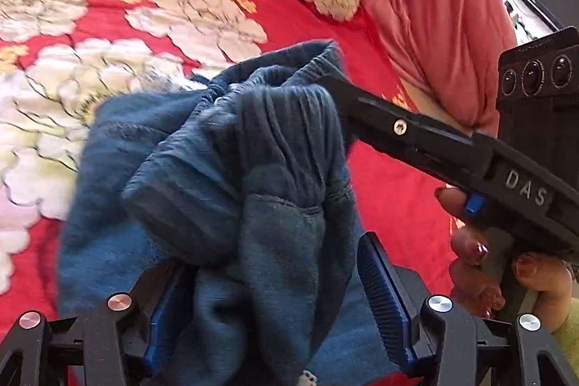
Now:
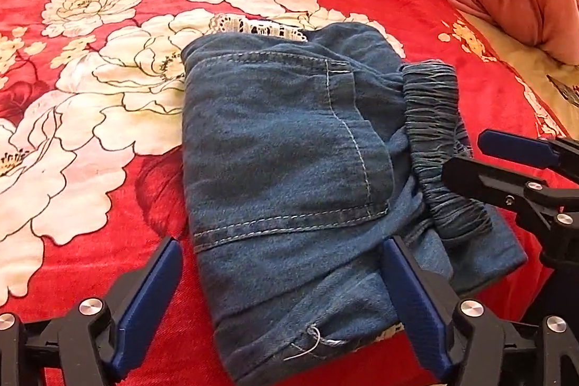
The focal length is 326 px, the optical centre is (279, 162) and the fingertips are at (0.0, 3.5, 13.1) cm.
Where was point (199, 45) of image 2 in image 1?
[112, 106]
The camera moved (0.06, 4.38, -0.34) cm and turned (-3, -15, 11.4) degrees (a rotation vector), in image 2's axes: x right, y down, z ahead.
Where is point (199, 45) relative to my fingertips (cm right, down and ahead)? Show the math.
Match in image 1: (112, 106)
Lens distortion: too large to triangulate
Depth by eye ≈ 18.7 cm
Right of the camera ≈ -4.9 cm
Down from the camera ≈ -7.2 cm
Offset = (right, down, depth) − fingertips = (-4.9, -7.2, 18.7) − (0.0, 3.5, 13.1) = (-4.9, -10.7, 5.6) cm
Between the fingers? no
